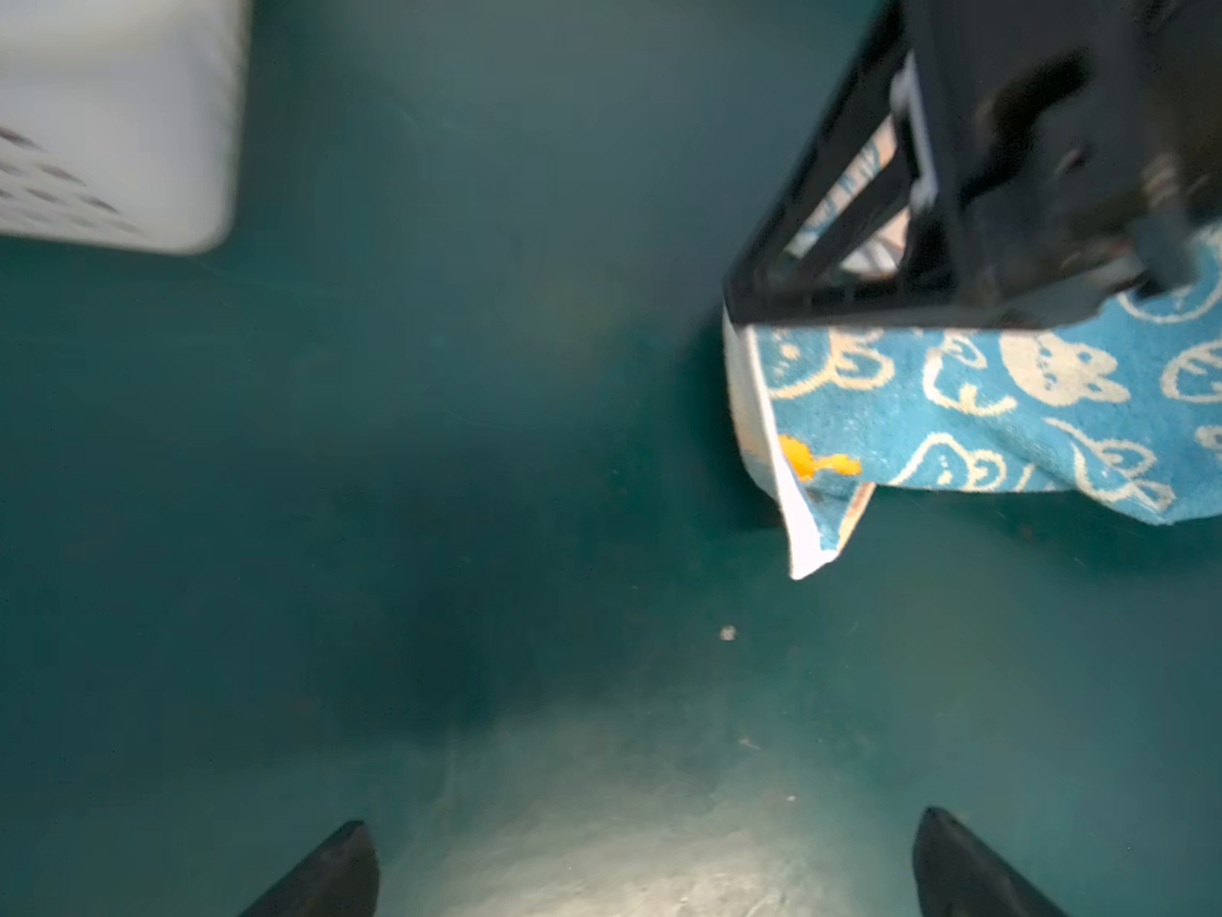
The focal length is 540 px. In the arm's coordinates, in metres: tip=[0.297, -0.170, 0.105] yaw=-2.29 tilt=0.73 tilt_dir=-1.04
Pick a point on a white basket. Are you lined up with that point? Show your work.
White basket: at (59, 111)
Going straight down, the gripper lands at: (559, 722)
Offset right in the picture ≈ -0.115 m
Offset up in the picture ≈ 0.125 m
Picture right, in the arm's axes = (cos(yaw), sin(yaw)) = (cos(-2.29), sin(-2.29)) = (-0.659, -0.752)
Picture up, in the arm's axes = (-sin(yaw), cos(yaw)) = (0.752, -0.659)
Move = offset right × picture right + offset up × picture up = -0.115 × (-0.659, -0.752) + 0.125 × (0.752, -0.659) = (0.170, 0.004) m
Goal = tip + move = (0.297, -0.170) + (0.170, 0.004) = (0.467, -0.166) m
Length of the move = √(0.170² + 0.004²) = 0.170 m
Lined up (within 0.02 m)? 0.170 ≥ 0.02, so no
